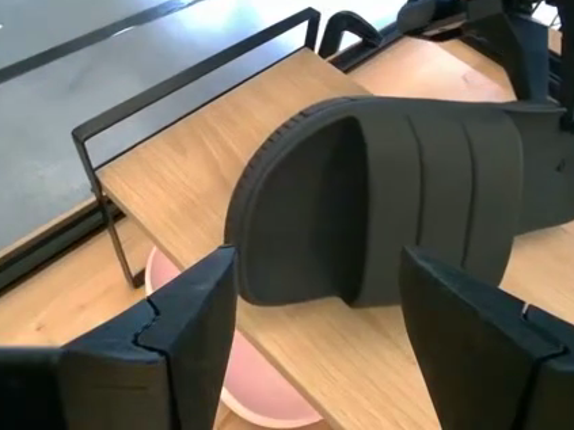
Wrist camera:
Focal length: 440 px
Q: Which of the black slide at (383, 174) or the soft-looking pink slide at (259, 395) would a ball rolled straight from the camera at constant speed hit first, if aimed at each in turn?
A. the soft-looking pink slide B. the black slide
A: B.
Q: On the horizontal interval spanning the centers of the soft-looking pink slide at (259, 395) and the black slide at (383, 174), which end, right or left, is the black slide at (383, 174) at?
A. right B. left
A: A.
Q: Pulled directly away from the camera, would the black slide at (383, 174) lead the way ahead of the soft-looking pink slide at (259, 395)?
A. yes B. no
A: B.
Q: If the camera swivels sideways, in which direction, left or right, does the black slide at (383, 174) get centred before it is lost?
A. left B. right
A: B.
